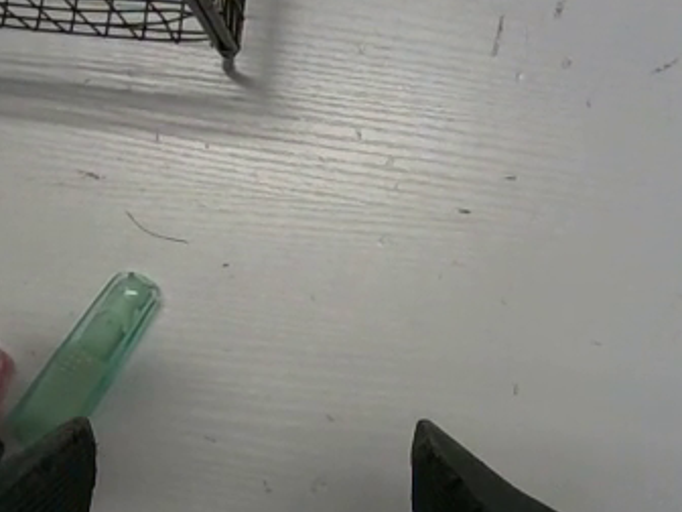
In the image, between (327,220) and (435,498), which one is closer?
(435,498)

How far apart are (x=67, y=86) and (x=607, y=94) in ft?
0.70

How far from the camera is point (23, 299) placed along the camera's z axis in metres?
0.33

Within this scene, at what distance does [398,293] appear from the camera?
322mm

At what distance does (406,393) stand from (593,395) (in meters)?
0.07

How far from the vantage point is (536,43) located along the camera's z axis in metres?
0.32

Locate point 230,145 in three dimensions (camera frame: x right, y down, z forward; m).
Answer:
(-0.045, -0.044, 0.325)

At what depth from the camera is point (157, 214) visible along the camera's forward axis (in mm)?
325

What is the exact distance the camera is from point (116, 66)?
327mm

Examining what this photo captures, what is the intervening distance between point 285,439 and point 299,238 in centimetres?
8.2

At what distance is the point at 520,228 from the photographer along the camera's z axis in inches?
12.63

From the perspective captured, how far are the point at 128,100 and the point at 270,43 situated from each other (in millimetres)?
62

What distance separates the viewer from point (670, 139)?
32.0 centimetres

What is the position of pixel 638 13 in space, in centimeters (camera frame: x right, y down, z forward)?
(11.2, -9.1, 32.1)

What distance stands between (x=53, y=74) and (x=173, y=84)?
5.0 cm

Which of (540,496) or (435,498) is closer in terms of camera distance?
(435,498)

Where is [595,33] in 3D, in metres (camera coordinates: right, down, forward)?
(0.097, -0.084, 0.321)

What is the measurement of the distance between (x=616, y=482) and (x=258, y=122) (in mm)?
203

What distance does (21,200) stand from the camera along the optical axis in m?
0.33

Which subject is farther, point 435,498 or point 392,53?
point 392,53

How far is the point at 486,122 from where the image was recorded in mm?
322
